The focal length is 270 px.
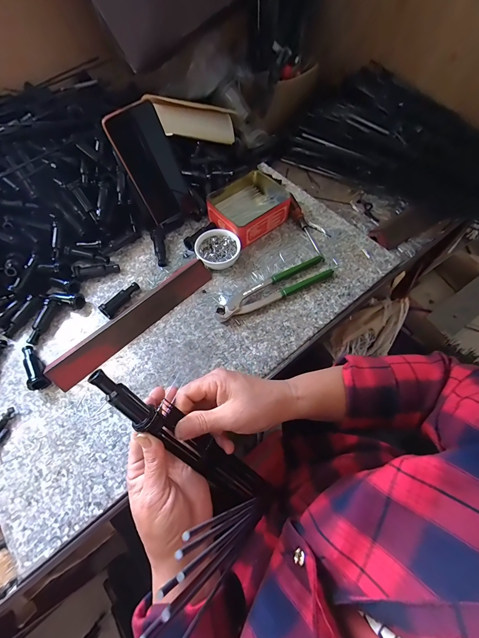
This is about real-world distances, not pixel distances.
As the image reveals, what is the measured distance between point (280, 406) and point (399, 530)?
0.13 metres

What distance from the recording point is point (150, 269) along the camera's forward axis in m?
0.46

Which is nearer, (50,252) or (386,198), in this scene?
(50,252)

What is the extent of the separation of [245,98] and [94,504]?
0.80 metres

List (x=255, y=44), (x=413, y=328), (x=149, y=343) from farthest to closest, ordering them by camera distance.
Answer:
1. (x=413, y=328)
2. (x=255, y=44)
3. (x=149, y=343)

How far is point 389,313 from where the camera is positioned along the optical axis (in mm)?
826

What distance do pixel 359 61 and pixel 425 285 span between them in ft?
3.57

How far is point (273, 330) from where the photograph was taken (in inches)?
15.88

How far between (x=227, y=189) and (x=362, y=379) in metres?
0.39

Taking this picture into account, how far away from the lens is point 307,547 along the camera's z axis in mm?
221

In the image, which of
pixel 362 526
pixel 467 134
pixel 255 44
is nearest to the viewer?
pixel 362 526

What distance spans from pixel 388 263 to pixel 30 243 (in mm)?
581

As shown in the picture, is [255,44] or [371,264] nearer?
[371,264]

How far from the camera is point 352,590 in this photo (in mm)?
199

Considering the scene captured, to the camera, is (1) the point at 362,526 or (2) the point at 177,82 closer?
(1) the point at 362,526

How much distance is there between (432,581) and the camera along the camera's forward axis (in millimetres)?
171

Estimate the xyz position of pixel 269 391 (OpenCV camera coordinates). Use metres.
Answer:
(0.030, 0.073, 0.276)

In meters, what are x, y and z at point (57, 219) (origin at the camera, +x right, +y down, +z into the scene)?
(-0.302, -0.164, 0.456)

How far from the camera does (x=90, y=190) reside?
0.45 m

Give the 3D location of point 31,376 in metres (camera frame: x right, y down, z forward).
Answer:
(-0.269, 0.075, 0.355)

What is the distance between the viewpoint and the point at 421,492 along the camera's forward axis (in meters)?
0.20

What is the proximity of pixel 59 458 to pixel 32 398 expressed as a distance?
91mm

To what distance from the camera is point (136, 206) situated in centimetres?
47.3
